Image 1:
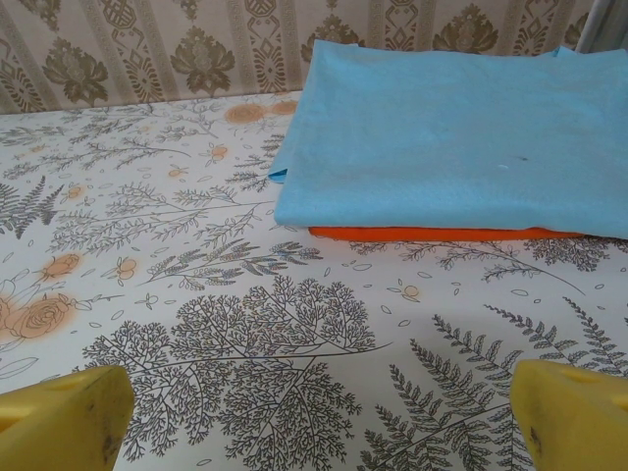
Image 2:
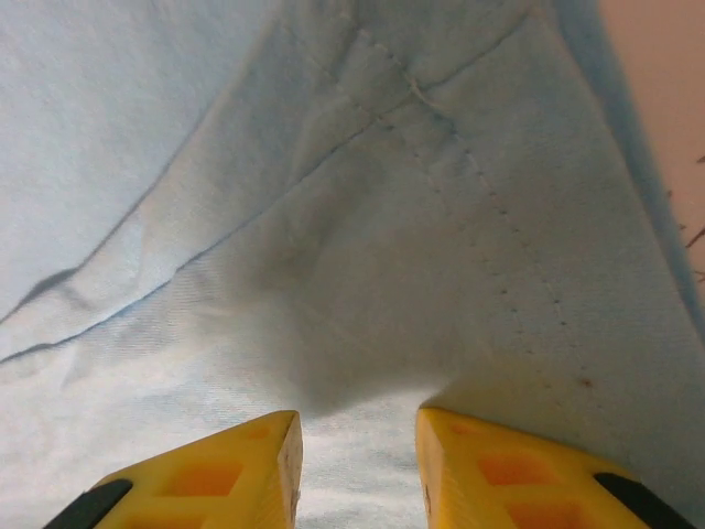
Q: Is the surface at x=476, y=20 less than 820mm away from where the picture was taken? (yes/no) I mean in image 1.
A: yes
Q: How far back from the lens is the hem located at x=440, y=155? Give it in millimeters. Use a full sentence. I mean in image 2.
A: The hem located at x=440, y=155 has a depth from the camera of 66mm.
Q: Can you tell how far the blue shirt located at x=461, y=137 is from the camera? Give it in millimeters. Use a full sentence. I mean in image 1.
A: Seen from the camera, the blue shirt located at x=461, y=137 lies at a depth of 245mm.
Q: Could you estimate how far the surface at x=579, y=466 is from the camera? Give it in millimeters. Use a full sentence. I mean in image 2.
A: The range from the camera to the surface at x=579, y=466 is 64mm.
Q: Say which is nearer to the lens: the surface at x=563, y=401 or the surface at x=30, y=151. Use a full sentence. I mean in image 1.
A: Looking at the surface at x=563, y=401 and the surface at x=30, y=151, the camera sits closer to the surface at x=563, y=401.
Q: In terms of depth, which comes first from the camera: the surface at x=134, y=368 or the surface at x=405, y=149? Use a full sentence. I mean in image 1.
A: In the depth comparison of the surface at x=134, y=368 and the surface at x=405, y=149, the closer one is the surface at x=134, y=368.
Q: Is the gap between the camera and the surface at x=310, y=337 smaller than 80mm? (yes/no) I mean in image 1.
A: no
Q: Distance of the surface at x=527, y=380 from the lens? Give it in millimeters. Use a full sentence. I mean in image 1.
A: The distance between the lens and the surface at x=527, y=380 is 88mm.
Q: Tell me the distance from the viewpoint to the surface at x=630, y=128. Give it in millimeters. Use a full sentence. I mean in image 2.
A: The distance between the lens and the surface at x=630, y=128 is 57mm.
